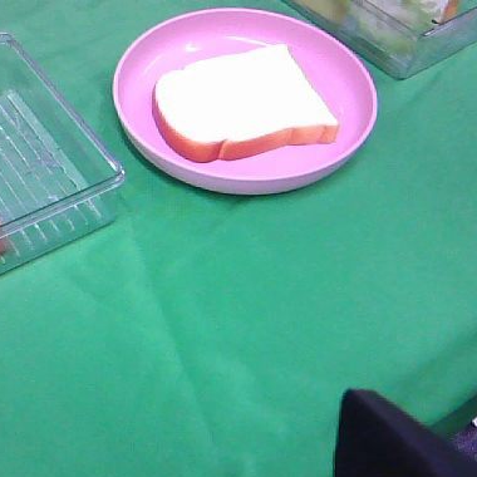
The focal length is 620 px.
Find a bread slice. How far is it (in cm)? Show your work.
Location: (249, 103)
Opposite edges: (155, 119), (315, 91)
Size in the image = √((315 - 155)² + (119 - 91)²) = 162 px
Physical size ≈ 13.2 cm
Distance from the camera = focal length · physical size / size in the image = 620 · 13.2 / 162 = 50.5 cm
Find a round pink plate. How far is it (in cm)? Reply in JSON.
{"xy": [187, 38], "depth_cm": 55.3}
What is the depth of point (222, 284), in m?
0.423
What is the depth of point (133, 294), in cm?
41.7
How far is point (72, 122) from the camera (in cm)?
45.1
